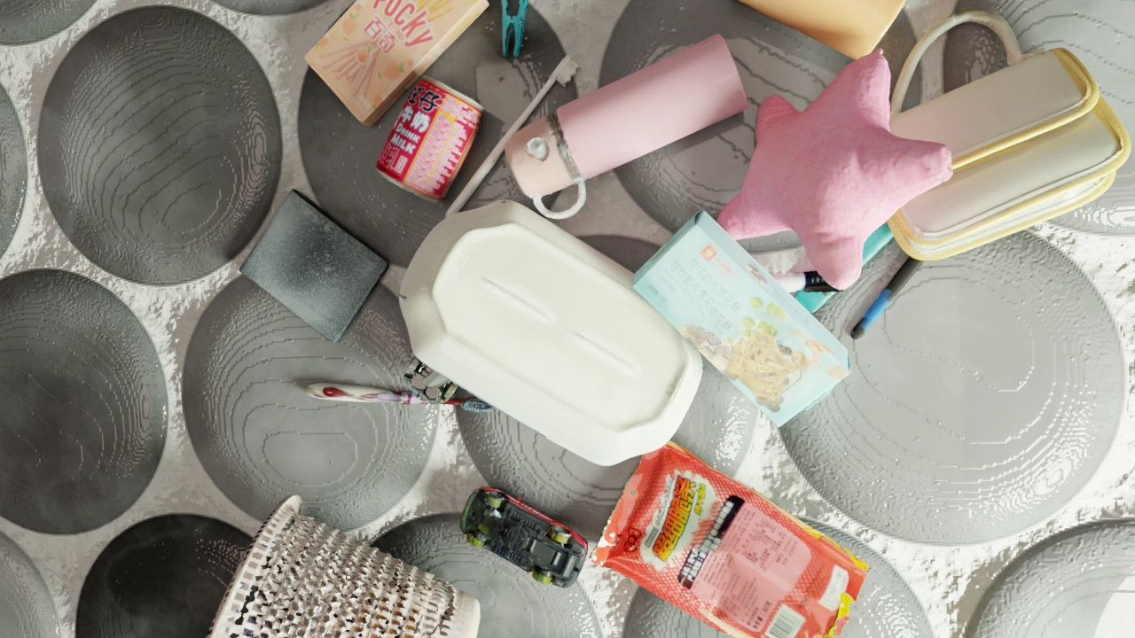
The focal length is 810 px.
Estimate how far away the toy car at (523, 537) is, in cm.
72.5
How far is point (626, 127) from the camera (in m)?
0.645
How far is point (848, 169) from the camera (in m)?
0.576
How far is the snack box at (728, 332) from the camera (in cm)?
65.7
